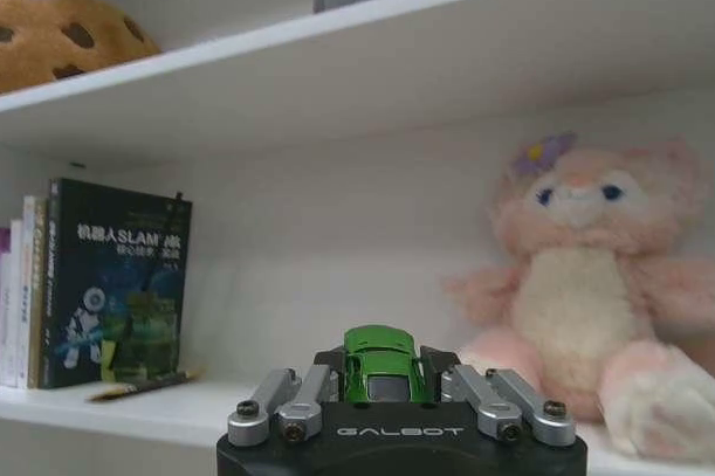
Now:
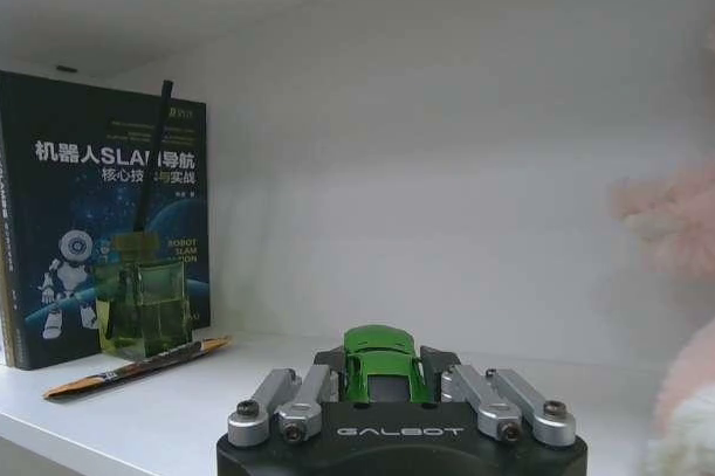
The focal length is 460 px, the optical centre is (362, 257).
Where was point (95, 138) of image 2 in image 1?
[116, 223]
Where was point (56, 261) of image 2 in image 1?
[80, 309]
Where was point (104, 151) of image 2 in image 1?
[120, 232]
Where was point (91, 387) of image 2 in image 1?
[119, 395]
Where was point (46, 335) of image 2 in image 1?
[66, 364]
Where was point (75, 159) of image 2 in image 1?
[101, 238]
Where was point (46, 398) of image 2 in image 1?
[87, 401]
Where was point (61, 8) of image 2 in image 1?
[105, 137]
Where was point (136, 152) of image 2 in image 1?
[141, 234]
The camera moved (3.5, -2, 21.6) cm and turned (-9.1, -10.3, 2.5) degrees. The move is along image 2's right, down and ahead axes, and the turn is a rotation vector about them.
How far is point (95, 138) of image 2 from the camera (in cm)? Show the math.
Same point in image 1: (116, 223)
Lens distortion: small
With the camera's turn undone = (116, 223) rotated by (9.1, 10.3, -2.5) degrees = (207, 162)
Shift in x = 207 − 95 = 112 px
Pixels from centre = 207 − 362 = -155 px
Depth = (focal length × move right − pixels from centre × move ahead) / shift = (460 × 3.5 − (-155) × 21.6) / 112 = (1610 − (-3348)) / 112 = 4958 / 112 = 44.3 cm
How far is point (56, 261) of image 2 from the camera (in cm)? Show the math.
Same point in image 1: (80, 309)
Lens distortion: small
With the camera's turn undone = (80, 309) rotated by (9.1, 10.3, -2.5) degrees = (186, 244)
Shift in x = 186 − 56 = 130 px
Pixels from centre = 186 − 362 = -176 px
Depth = (focal length × move right − pixels from centre × move ahead) / shift = (460 × 3.5 − (-176) × 21.6) / 130 = (1610 − (-3801.6)) / 130 = 5411.6 / 130 = 41.6 cm
